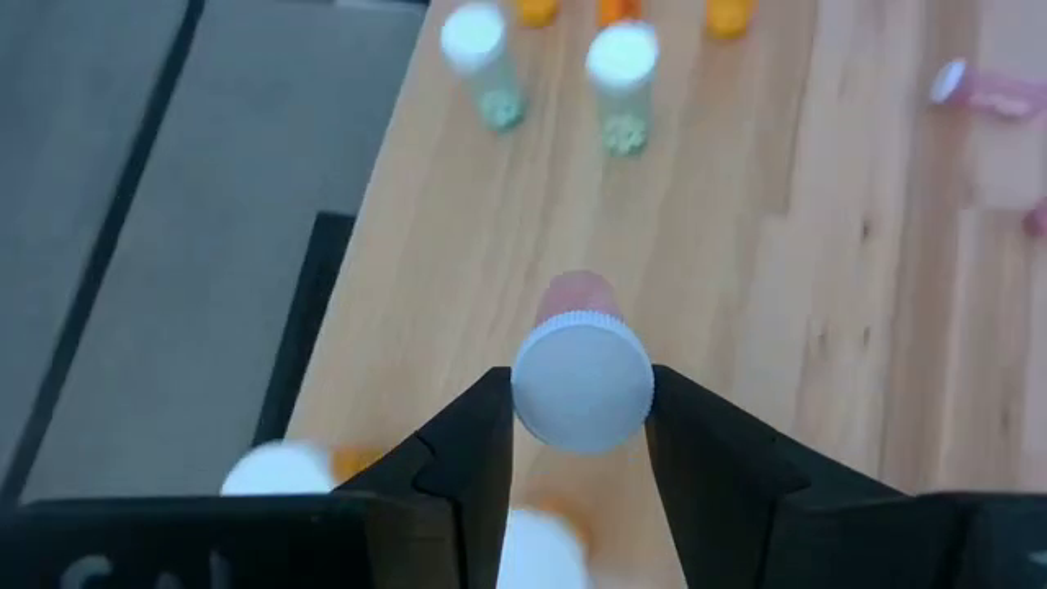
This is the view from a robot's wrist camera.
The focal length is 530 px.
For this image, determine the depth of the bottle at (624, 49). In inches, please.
approx. 7.9 inches
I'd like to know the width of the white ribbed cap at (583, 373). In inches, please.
approx. 1.0 inches
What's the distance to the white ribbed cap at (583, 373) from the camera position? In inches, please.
approx. 3.7 inches
